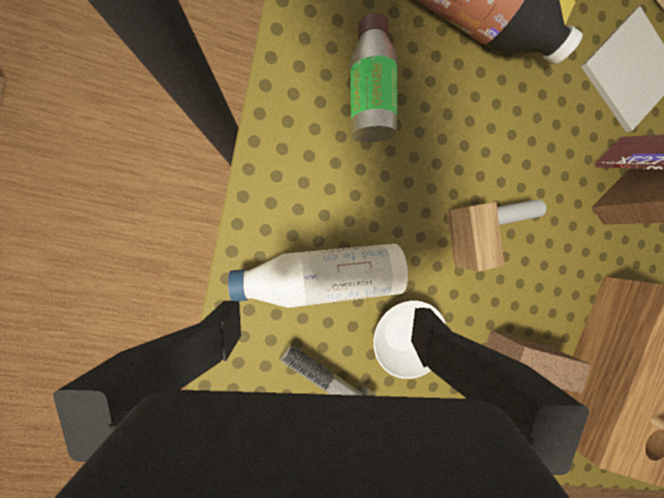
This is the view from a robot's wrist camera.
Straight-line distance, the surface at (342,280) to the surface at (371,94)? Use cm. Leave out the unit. 17.2
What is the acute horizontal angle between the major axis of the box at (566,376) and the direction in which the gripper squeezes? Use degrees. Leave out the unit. 15
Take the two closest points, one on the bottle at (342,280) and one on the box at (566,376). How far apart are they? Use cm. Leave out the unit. 14.4
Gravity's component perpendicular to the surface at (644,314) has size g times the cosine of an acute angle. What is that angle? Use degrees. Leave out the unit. 90
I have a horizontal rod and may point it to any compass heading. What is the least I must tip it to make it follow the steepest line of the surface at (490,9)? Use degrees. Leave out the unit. 63
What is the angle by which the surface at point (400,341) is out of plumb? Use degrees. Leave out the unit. 90
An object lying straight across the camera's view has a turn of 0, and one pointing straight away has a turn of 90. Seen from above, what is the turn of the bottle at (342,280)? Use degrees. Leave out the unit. 5
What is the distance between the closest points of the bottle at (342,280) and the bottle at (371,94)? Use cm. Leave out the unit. 11.0
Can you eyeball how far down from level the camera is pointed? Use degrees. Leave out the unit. 80
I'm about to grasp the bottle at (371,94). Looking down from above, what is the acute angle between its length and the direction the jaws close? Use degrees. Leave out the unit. 87
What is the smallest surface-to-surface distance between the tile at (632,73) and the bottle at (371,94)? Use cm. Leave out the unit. 25.3
